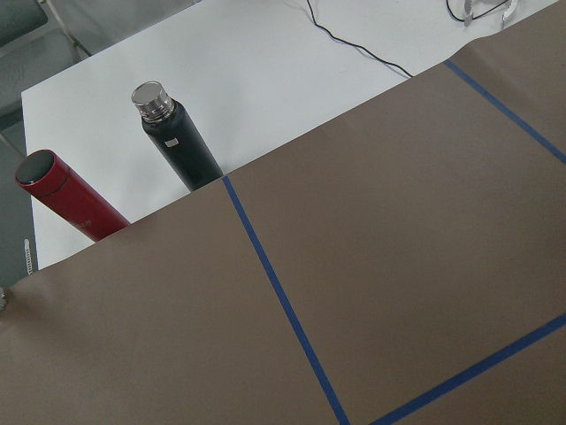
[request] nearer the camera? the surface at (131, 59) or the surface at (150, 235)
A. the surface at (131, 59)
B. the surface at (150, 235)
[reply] B.
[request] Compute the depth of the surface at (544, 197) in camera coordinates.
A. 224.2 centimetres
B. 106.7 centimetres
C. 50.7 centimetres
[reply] C.
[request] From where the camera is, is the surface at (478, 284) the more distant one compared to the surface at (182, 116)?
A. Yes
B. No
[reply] B.
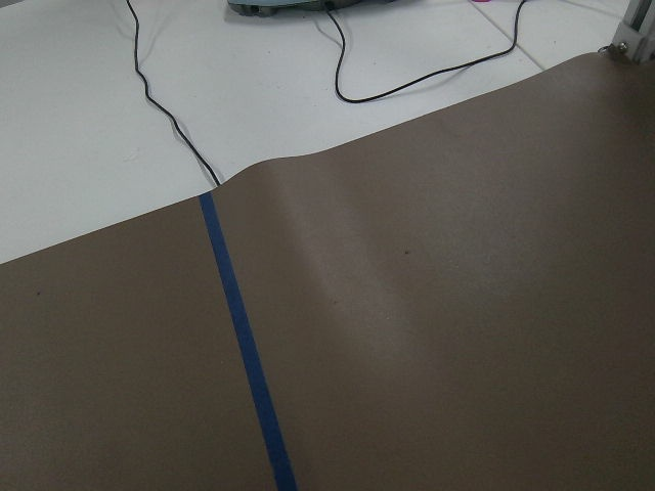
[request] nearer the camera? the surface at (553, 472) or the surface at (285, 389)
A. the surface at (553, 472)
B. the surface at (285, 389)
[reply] A.
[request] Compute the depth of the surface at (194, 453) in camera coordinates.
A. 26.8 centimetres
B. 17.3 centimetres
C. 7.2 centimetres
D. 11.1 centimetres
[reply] A.
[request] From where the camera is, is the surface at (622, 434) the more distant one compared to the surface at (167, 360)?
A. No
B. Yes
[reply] A.
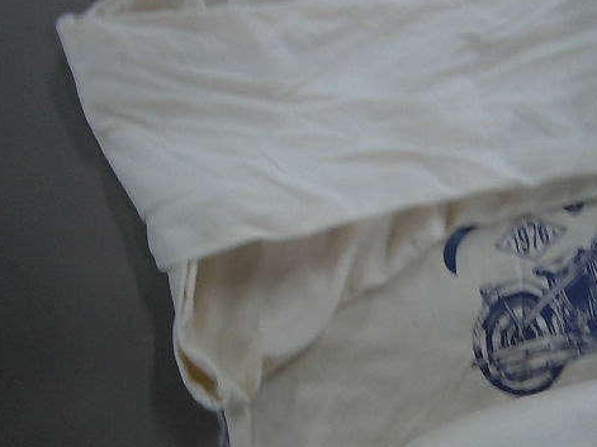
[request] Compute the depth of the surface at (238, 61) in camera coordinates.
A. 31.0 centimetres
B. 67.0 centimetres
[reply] A.
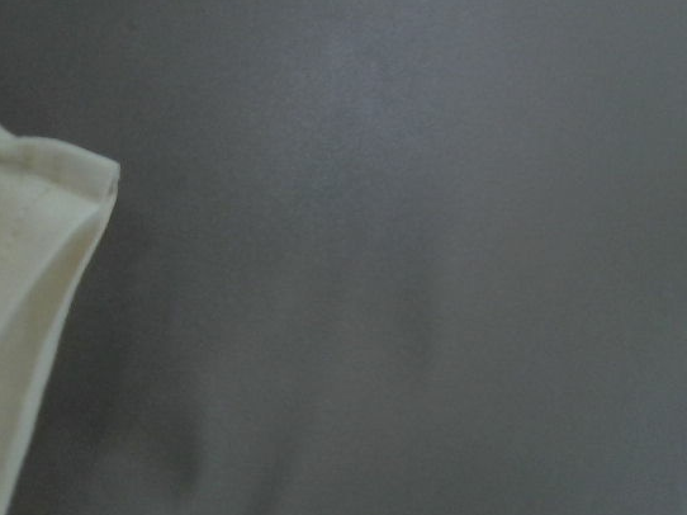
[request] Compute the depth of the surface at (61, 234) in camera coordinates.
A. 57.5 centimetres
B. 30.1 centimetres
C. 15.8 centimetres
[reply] C.
